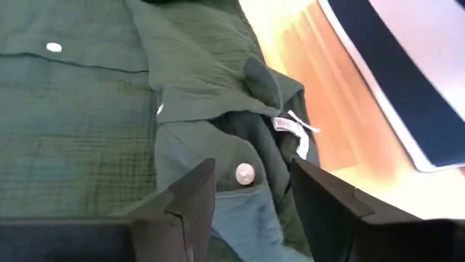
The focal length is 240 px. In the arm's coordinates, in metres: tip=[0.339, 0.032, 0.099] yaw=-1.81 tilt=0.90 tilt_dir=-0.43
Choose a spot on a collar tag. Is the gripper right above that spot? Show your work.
Collar tag: pixel (286, 125)
Where the gripper would land: (216, 213)
Offset right in the picture ~ 0.051 m
Offset up in the picture ~ 0.067 m
Picture right, in the arm's axes = (cos(yaw), sin(yaw)) = (cos(-1.81), sin(-1.81)) = (-0.237, -0.972)
Picture up, in the arm's axes = (-sin(yaw), cos(yaw)) = (0.972, -0.237)
Move = offset right * picture right + offset up * picture up = 0.051 * (-0.237, -0.972) + 0.067 * (0.972, -0.237) = (0.053, -0.065) m
Goal = tip + move = (0.339, 0.032) + (0.053, -0.065) = (0.392, -0.033) m
Length of the move = sqrt(0.053**2 + (-0.065)**2) = 0.084 m
Lined up (within 0.02 m)? 0.084 >= 0.02, so no
